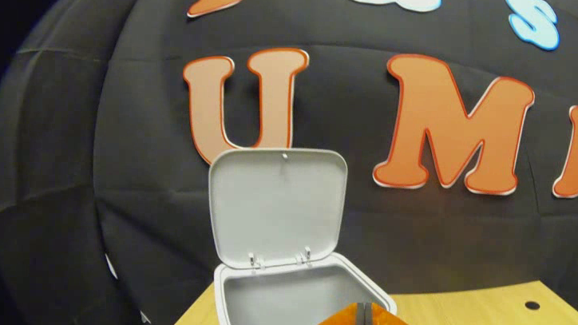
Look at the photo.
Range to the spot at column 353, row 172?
The spot at column 353, row 172 appears at a camera distance of 537 mm.
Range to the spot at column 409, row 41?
The spot at column 409, row 41 appears at a camera distance of 457 mm.
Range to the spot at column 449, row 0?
The spot at column 449, row 0 appears at a camera distance of 406 mm.
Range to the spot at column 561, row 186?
The spot at column 561, row 186 appears at a camera distance of 399 mm.
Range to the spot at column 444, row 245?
The spot at column 444, row 245 appears at a camera distance of 524 mm.
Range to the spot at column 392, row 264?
The spot at column 392, row 264 appears at a camera distance of 566 mm.
